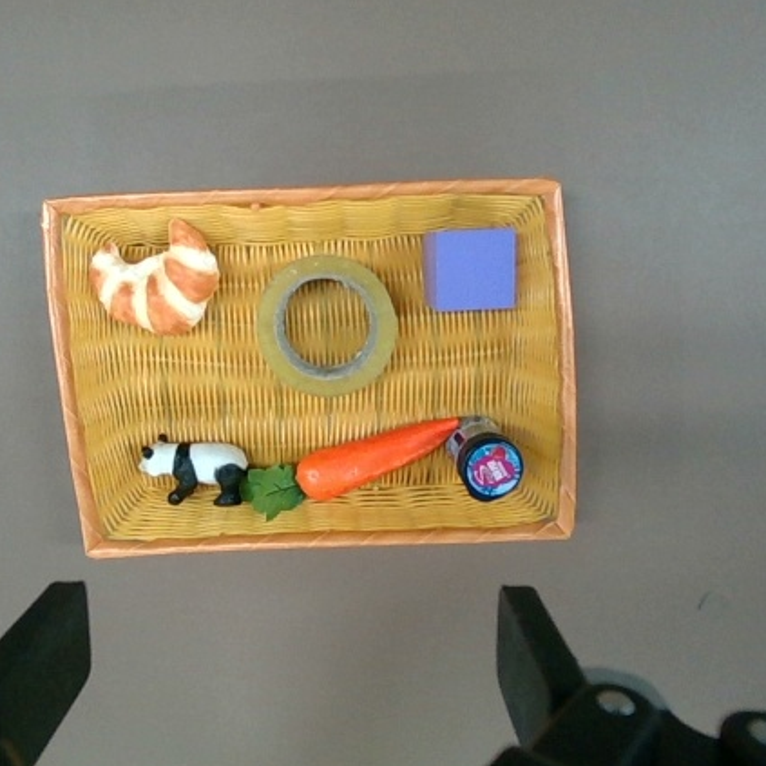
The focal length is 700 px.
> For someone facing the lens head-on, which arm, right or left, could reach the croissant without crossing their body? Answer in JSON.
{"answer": "right"}
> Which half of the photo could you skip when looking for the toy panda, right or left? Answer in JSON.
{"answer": "right"}
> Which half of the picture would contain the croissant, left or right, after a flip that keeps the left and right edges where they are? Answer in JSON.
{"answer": "left"}
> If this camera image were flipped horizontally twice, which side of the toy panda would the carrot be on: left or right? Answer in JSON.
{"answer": "right"}
